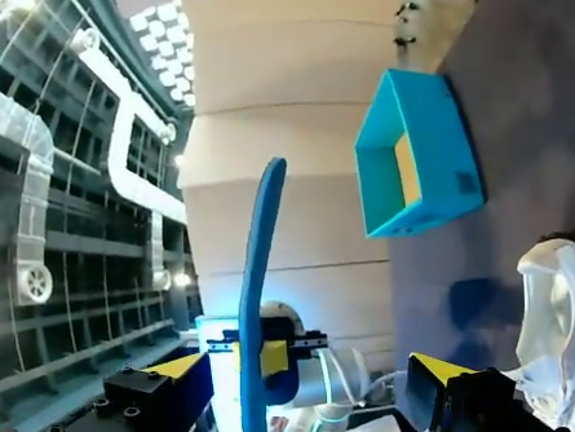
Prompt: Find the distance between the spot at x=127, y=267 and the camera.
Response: approximately 6.05 metres

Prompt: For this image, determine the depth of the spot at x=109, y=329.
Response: approximately 5.18 metres

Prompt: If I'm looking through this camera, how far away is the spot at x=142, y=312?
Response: approximately 6.43 metres

